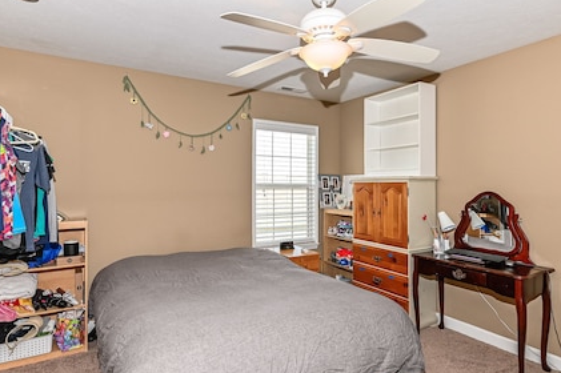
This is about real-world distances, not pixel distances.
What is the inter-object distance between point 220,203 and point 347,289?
2128 millimetres

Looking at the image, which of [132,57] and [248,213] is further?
[248,213]

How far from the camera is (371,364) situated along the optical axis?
2.20 meters

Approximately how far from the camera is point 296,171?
4890mm

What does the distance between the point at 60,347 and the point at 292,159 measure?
3.07 meters

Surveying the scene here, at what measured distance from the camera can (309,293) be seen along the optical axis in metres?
2.52

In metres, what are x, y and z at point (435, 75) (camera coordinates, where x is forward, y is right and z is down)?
(3.88, 1.59, -1.14)

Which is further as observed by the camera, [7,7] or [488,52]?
[488,52]

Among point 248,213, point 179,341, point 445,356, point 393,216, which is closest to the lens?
point 179,341

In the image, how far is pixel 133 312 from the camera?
7.40 feet

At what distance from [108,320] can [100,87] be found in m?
2.31

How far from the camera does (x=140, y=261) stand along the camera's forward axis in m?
3.40

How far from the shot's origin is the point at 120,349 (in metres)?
1.98

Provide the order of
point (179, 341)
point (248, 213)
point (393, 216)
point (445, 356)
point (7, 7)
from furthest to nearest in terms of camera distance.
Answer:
1. point (248, 213)
2. point (393, 216)
3. point (445, 356)
4. point (7, 7)
5. point (179, 341)

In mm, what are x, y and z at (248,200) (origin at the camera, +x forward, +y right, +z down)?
(4512, -374, 162)

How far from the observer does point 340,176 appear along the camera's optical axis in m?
5.18

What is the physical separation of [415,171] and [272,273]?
6.42 ft

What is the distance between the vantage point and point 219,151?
434 centimetres

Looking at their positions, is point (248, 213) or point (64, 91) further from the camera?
point (248, 213)

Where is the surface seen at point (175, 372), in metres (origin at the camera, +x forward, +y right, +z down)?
(1.72, -0.47, 0.83)

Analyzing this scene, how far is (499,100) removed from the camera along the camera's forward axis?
3.32 metres

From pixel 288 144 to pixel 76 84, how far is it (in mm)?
2404

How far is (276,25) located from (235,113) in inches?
103
